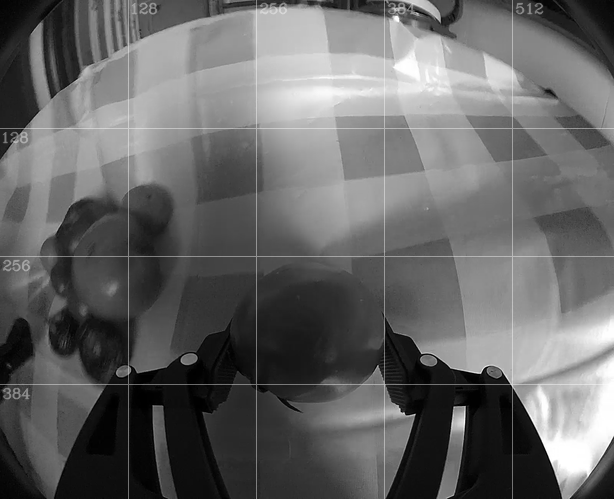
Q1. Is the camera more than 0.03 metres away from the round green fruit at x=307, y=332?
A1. Yes.

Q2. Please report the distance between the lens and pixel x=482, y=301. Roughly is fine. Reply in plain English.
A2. From the lens, pixel x=482, y=301 is about 0.09 metres away.

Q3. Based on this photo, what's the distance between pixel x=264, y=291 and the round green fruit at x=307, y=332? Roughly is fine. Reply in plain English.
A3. The direct distance between pixel x=264, y=291 and the round green fruit at x=307, y=332 works out to 0.02 metres.

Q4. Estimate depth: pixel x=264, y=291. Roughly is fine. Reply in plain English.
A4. The scene depth at pixel x=264, y=291 is 0.08 metres.

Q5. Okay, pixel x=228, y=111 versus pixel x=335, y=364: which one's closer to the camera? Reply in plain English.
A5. Comparing pixel x=228, y=111 and pixel x=335, y=364, the smaller distance from the camera belongs to pixel x=335, y=364.

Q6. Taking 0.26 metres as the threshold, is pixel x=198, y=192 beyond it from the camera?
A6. No.

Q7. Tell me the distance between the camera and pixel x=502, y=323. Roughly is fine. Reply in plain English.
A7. The picture puts pixel x=502, y=323 at a depth of 0.08 metres.

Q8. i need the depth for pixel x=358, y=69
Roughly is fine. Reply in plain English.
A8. The range from the camera to pixel x=358, y=69 is 0.14 metres.

